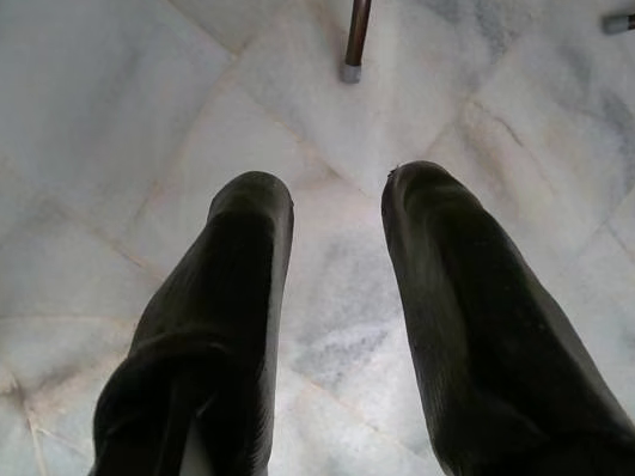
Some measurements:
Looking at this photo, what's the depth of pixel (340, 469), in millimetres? 664
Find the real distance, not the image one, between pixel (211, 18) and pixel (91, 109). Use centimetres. 19.2
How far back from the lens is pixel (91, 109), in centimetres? 60.0
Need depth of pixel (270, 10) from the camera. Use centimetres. 62.8
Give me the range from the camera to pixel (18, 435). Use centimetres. 60.3
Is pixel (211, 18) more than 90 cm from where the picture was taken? no
